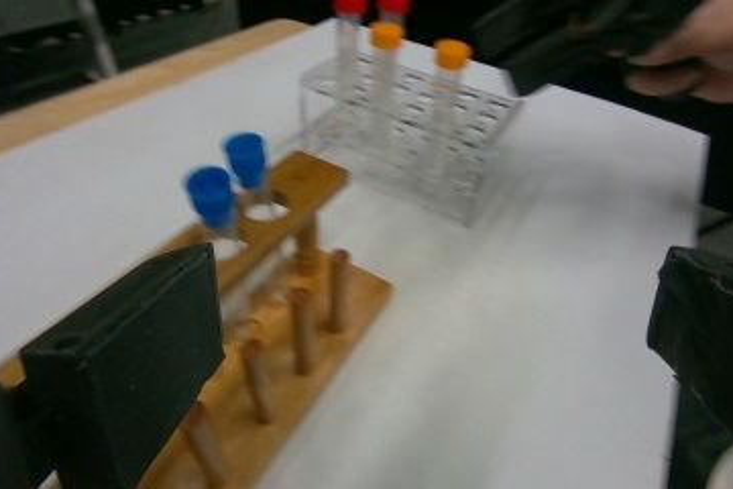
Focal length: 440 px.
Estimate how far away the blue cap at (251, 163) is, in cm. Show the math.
Actual size ≈ 2.1 cm
Edge pixels: (240, 135), (261, 186)
Apparent size = √((261 − 240)² + (186 − 135)²) = 55 px
Depth = focal length × actual size ÷ apparent size = 440 × 2.1 ÷ 55 = 16.8 cm
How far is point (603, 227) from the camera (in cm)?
35.0
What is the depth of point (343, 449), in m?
0.212
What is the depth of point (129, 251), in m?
0.289
